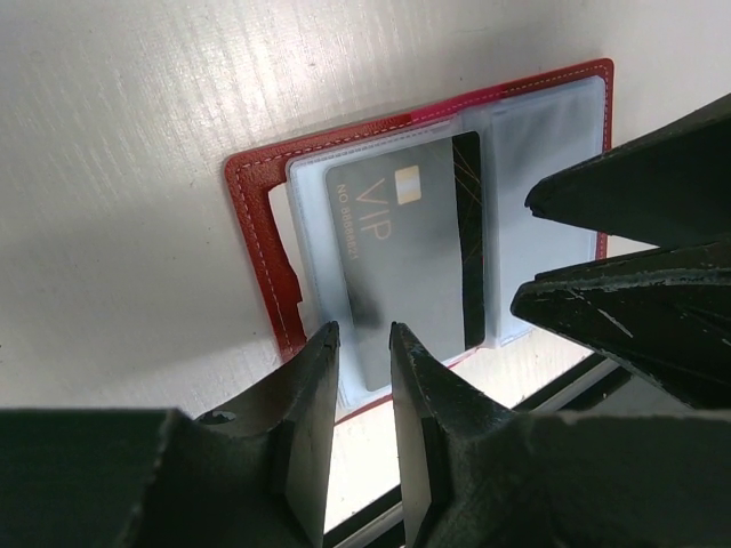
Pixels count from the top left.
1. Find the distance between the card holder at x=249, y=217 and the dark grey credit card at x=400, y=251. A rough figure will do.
2 inches
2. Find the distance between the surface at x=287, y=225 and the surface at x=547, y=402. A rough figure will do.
7 inches
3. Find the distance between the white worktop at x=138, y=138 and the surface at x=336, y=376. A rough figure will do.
4 inches
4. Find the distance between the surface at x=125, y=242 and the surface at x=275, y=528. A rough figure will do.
3 inches
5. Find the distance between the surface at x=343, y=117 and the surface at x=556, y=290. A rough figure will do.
3 inches
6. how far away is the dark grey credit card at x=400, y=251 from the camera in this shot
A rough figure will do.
6 inches
